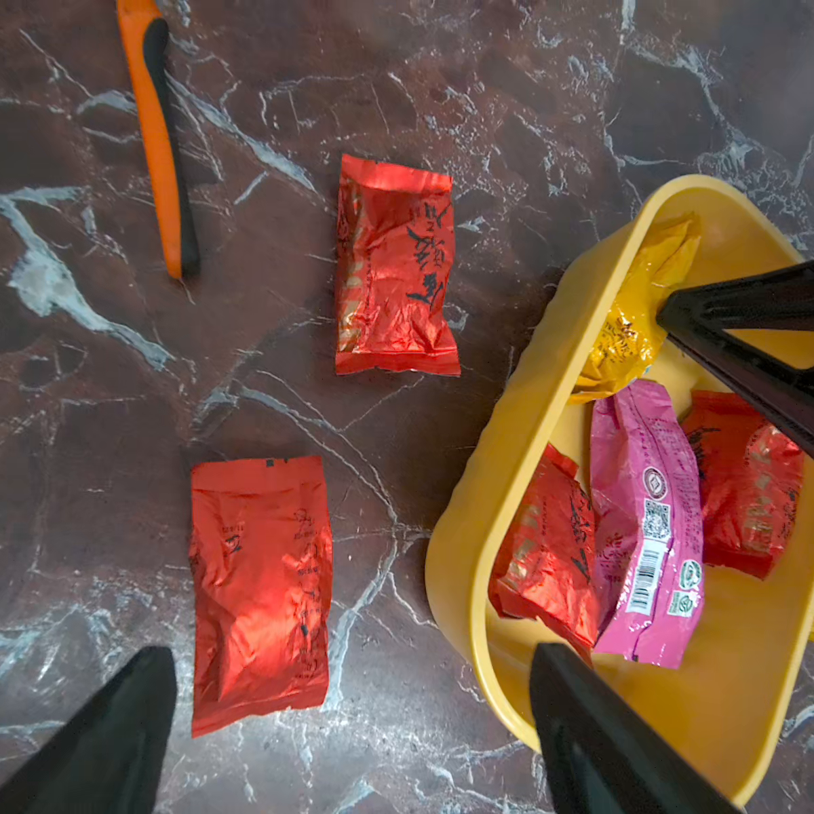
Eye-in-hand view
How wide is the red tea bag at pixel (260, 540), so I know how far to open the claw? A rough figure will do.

5 centimetres

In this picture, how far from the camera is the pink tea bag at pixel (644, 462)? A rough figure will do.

22 centimetres

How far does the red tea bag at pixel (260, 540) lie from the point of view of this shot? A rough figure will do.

18 centimetres

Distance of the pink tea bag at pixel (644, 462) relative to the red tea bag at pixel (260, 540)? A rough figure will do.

18 centimetres

